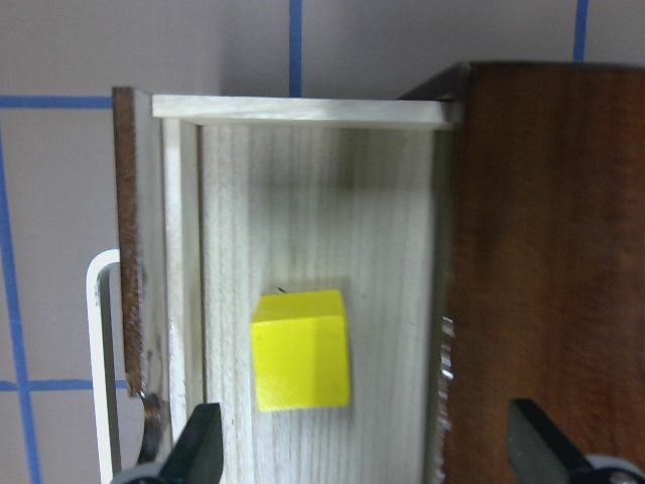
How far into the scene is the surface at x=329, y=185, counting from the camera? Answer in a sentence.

Relative to the camera, the surface at x=329, y=185 sits at a depth of 27.0 cm.

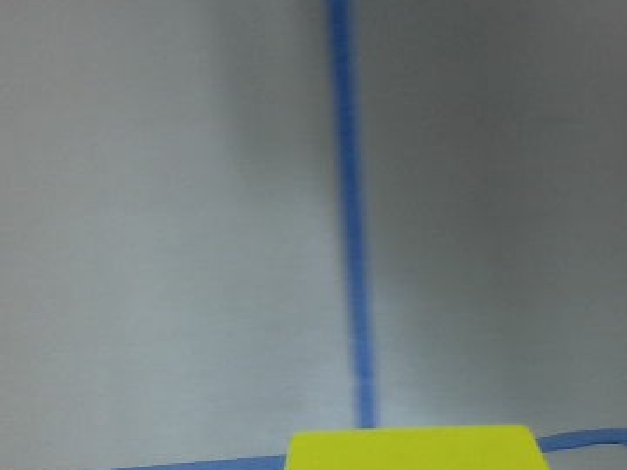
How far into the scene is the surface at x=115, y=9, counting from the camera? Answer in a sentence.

Relative to the camera, the surface at x=115, y=9 sits at a depth of 36.9 cm.

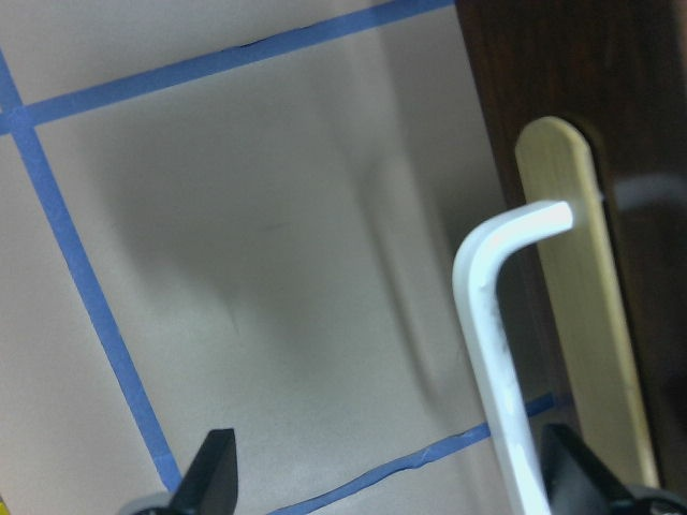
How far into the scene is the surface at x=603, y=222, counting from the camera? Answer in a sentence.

Relative to the camera, the surface at x=603, y=222 sits at a depth of 15.1 cm.

